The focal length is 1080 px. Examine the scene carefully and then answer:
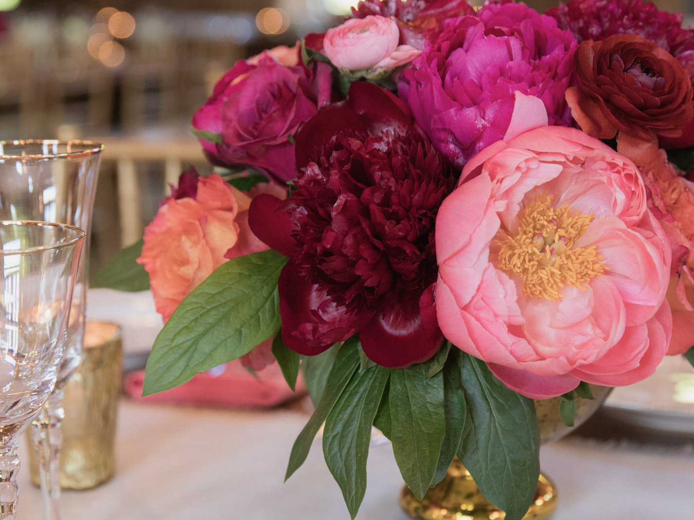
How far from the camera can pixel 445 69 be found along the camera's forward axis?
1.88 ft

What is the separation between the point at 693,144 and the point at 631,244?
4.7 inches

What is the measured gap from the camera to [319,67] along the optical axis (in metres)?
0.64

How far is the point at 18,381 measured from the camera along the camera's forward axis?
0.55m

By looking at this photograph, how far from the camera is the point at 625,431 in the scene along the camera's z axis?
2.83 feet

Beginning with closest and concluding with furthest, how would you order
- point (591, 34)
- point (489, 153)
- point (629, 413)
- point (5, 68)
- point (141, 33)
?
point (489, 153)
point (591, 34)
point (629, 413)
point (5, 68)
point (141, 33)

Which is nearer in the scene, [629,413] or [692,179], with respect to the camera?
[692,179]

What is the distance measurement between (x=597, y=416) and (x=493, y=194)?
433 millimetres

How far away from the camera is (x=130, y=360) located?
39.3 inches

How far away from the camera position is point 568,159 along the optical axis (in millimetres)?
527

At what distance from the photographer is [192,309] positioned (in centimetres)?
58

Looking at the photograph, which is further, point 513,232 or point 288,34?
point 288,34

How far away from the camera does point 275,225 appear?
22.5 inches

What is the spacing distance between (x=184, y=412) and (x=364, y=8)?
41 centimetres

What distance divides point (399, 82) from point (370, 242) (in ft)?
0.38

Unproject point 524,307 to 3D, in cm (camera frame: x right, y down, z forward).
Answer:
(9, 2, 54)

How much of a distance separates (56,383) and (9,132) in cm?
409

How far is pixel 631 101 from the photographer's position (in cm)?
56

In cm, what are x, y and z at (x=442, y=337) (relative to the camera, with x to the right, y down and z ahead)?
(5, 4, 56)

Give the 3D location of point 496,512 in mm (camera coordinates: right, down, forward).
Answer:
(96, 162, 685)

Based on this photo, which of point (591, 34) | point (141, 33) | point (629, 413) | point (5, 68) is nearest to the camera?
point (591, 34)

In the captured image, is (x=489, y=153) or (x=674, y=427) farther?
(x=674, y=427)

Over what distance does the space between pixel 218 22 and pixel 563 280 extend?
6.07 m
